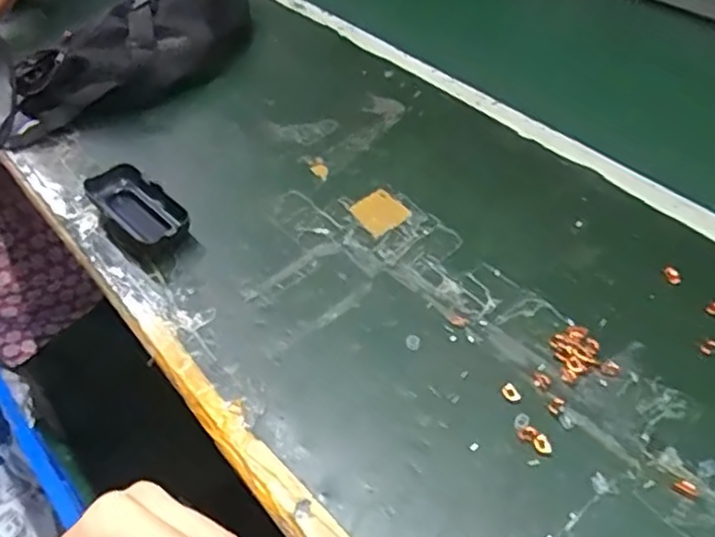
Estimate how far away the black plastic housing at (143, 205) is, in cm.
62.2
